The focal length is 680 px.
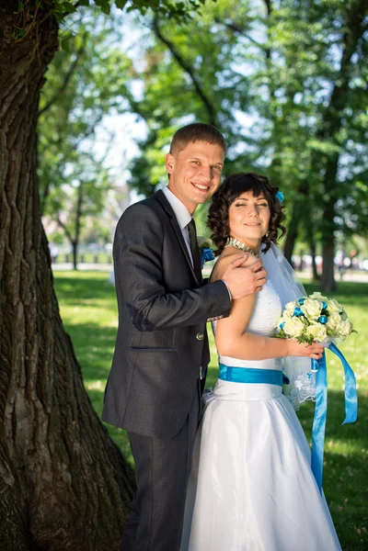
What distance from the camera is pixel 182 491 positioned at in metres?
3.35

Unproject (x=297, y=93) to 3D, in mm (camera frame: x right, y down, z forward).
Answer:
(4341, -6978, 26094)

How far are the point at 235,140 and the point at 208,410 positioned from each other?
2363cm

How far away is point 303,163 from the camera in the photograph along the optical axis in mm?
25656

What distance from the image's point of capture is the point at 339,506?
17.9ft

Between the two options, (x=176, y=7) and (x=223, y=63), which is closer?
(x=176, y=7)

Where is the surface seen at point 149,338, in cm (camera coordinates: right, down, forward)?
(-17, 30, 329)

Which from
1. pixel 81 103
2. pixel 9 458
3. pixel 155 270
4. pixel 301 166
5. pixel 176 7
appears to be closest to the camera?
pixel 155 270

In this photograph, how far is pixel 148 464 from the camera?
331 centimetres

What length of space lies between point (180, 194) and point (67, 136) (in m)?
34.9

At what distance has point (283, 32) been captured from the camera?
24844mm

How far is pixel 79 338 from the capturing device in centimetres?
1292

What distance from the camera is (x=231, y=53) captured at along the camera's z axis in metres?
26.8

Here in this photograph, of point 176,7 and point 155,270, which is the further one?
point 176,7

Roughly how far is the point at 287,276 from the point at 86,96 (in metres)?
31.9

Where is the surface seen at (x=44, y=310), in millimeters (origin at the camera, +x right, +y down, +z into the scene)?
(-843, 214, 4133)

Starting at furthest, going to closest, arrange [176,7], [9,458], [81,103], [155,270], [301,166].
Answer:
[81,103]
[301,166]
[176,7]
[9,458]
[155,270]

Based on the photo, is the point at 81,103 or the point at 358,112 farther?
the point at 81,103

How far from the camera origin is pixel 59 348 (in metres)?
4.21

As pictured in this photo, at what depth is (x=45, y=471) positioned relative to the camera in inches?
152

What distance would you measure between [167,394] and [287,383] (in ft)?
3.36

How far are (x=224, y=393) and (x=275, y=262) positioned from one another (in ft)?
2.70

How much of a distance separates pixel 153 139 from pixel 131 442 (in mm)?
34279
